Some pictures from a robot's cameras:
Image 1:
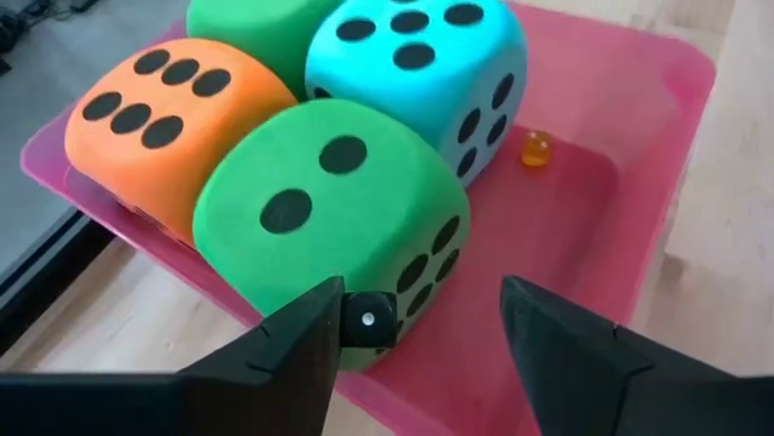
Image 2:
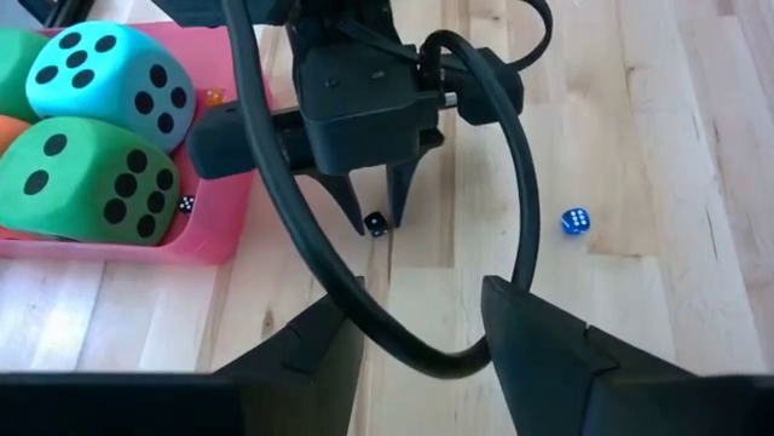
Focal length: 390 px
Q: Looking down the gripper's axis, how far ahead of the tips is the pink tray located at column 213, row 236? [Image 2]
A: 14.7 centimetres
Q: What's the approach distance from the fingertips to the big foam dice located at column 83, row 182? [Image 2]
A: 13.6 centimetres
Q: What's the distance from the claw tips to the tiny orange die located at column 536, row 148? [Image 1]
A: 13.7 centimetres
